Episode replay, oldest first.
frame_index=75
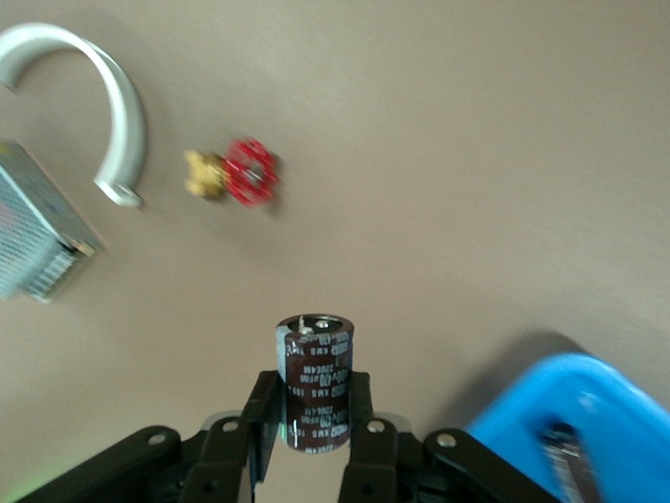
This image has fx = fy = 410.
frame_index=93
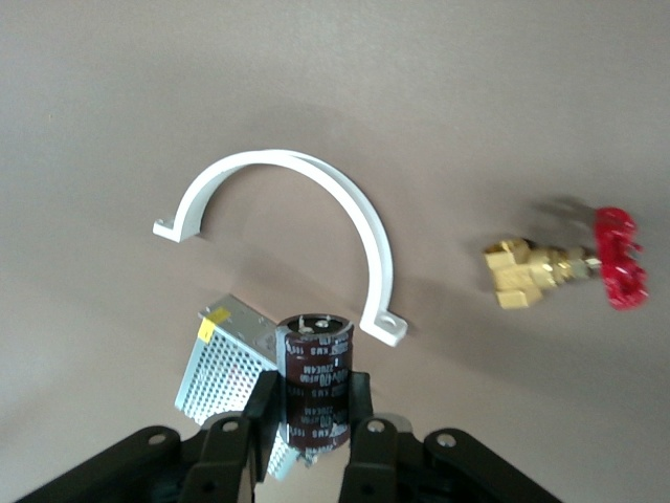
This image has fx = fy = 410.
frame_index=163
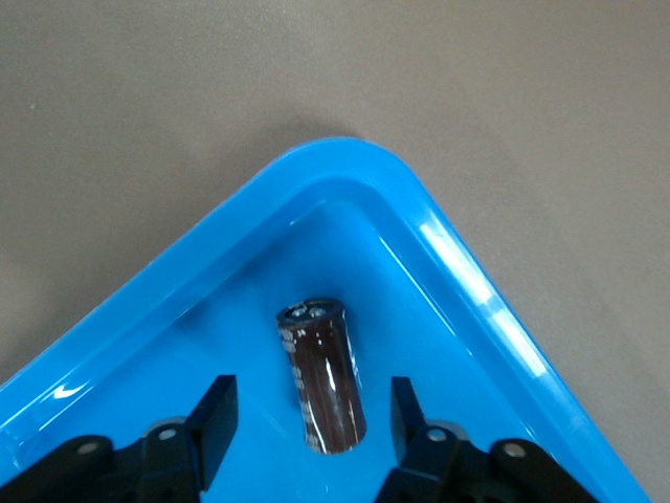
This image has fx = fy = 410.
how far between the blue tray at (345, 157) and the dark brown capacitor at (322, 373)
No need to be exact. ~8 cm
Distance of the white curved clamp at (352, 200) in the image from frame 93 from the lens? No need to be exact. I'd say 24 cm.
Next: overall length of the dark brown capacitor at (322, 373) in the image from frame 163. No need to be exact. close to 7 cm
